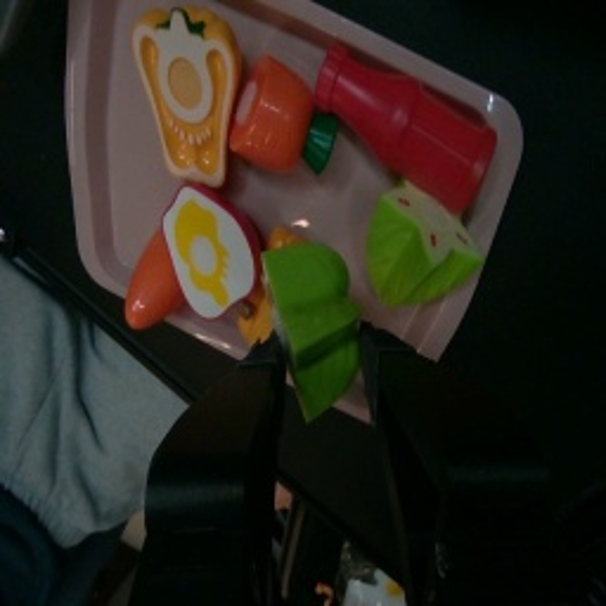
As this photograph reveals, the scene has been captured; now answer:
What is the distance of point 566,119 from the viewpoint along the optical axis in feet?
0.472

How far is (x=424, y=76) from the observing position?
14.2 centimetres

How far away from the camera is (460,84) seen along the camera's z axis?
0.463ft

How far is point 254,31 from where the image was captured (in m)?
0.162

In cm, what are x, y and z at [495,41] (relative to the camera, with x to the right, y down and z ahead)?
(7.3, -7.5, 14.1)

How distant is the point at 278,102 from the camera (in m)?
0.149

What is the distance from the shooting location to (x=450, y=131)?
13.6cm

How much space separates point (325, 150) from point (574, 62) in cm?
9.6

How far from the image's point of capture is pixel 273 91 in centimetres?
14.8

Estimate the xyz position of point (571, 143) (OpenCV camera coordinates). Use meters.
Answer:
(0.106, -0.047, 0.146)

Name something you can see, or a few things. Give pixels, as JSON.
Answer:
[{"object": "yellow pepper slice", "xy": [185, 84]}, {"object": "pink plate", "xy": [107, 166]}]

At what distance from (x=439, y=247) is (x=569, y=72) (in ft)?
0.224

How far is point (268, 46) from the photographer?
0.534 feet
